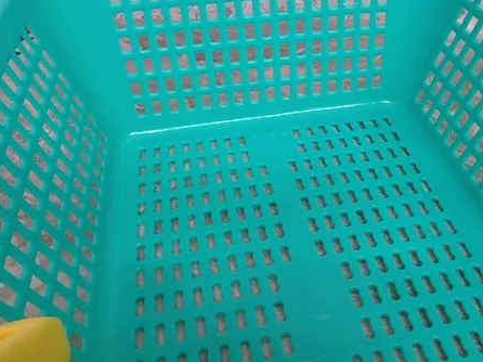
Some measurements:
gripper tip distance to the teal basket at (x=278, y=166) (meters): 0.18
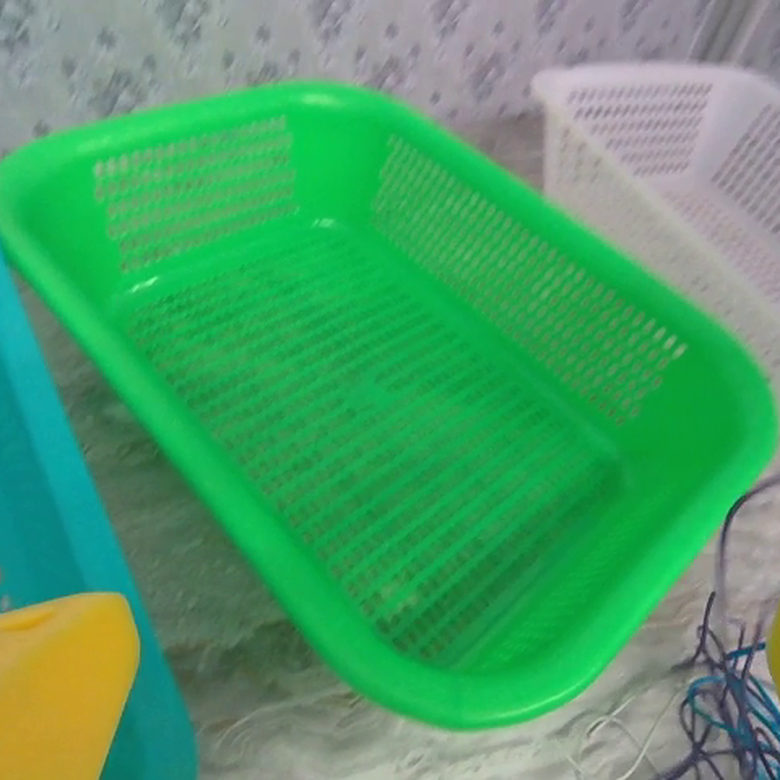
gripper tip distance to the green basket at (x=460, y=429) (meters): 0.29
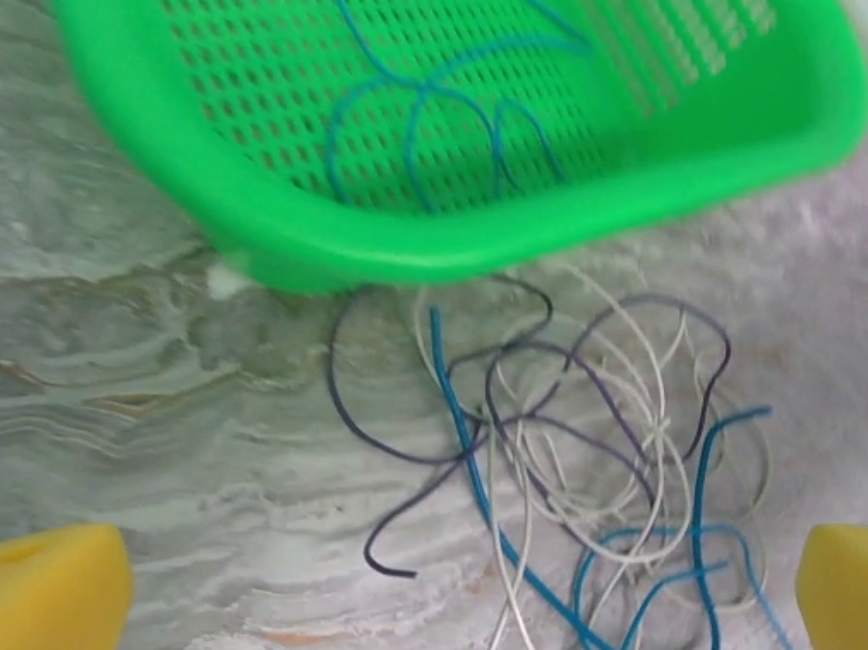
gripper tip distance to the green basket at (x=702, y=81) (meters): 0.26
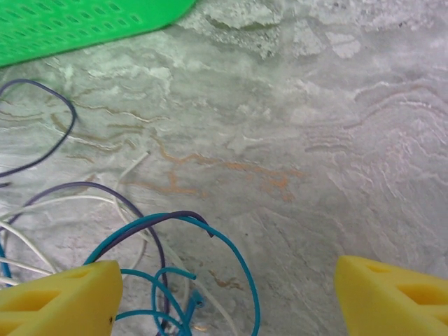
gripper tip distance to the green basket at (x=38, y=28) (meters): 0.14
